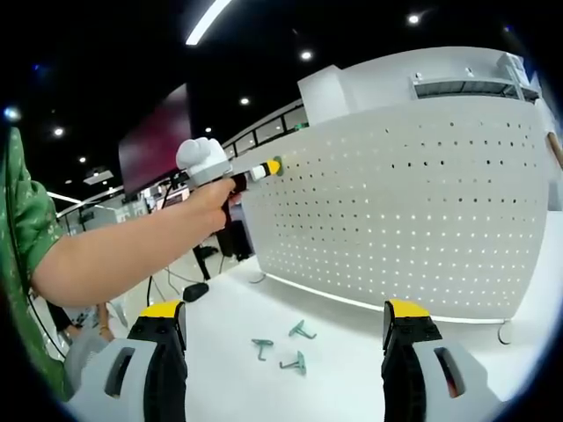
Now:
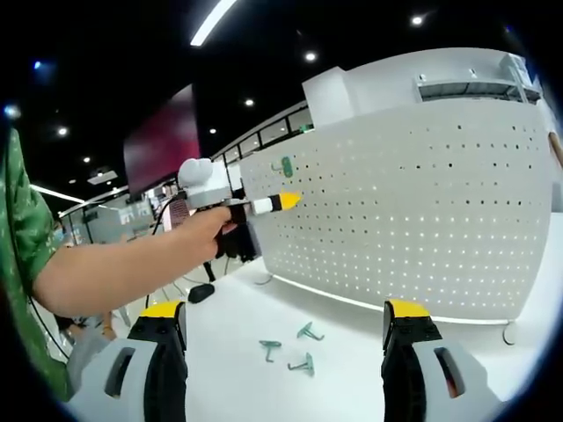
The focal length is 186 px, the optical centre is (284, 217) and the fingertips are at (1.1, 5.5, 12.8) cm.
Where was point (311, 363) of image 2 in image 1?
[303, 362]
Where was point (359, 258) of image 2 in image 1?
[350, 256]
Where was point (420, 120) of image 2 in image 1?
[413, 117]
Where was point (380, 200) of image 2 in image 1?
[372, 198]
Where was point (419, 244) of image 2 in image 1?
[411, 243]
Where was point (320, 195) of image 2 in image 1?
[311, 194]
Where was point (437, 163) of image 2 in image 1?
[429, 161]
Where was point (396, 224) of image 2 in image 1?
[387, 222]
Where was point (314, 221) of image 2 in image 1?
[306, 219]
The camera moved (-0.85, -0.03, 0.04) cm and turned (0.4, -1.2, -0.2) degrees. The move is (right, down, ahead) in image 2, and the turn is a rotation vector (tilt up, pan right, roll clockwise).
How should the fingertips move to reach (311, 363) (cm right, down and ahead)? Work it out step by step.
Match in image 1: (303, 362)
Lens distortion: too large to triangulate
Depth: about 23.1 cm
Right of the camera: about 4.4 cm
Down from the camera: about 23.8 cm
Offset = (right, down, depth) - fingertips = (4.4, 23.8, 23.1) - (1.1, 5.5, 12.8) = (3.3, 18.3, 10.3) cm
Would closing now pinch that exact spot? no
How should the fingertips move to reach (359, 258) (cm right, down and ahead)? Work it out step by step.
Match in image 1: (350, 256)
Lens distortion: small
Without the rotation = (350, 256) rotated by (-0.4, 1.2, 0.2) degrees = (354, 258)
Disparity in x = 354 - 359 = -5 px, too small to triangulate
Depth: about 32.9 cm
Right of the camera: about 14.2 cm
Down from the camera: about 7.7 cm
Offset = (right, down, depth) - fingertips = (14.2, 7.7, 32.9) - (1.1, 5.5, 12.8) = (13.1, 2.2, 20.1) cm
Would closing now pinch that exact spot? no
